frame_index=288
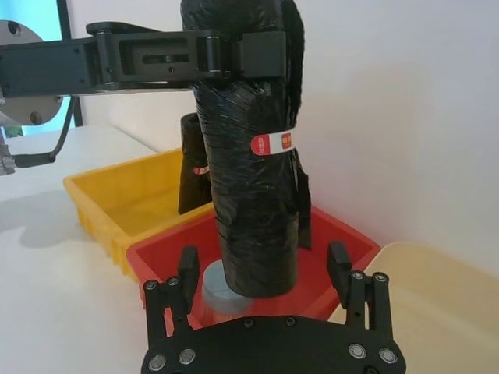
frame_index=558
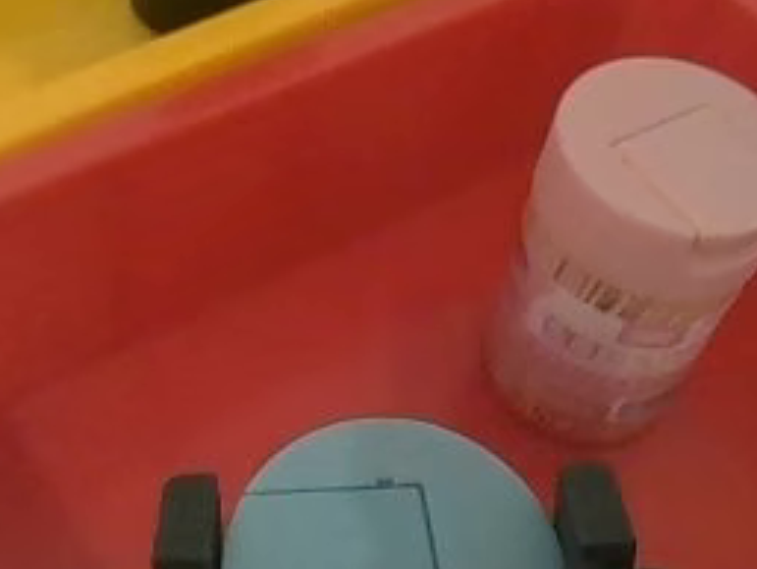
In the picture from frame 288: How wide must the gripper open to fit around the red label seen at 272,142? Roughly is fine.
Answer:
around 0.01 meters
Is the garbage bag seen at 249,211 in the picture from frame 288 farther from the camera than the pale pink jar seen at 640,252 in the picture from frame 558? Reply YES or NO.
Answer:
NO
